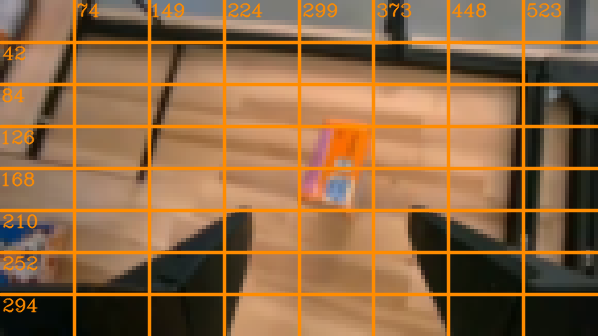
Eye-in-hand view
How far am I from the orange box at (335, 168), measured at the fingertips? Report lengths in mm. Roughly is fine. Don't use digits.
One hundred twenty-nine millimetres

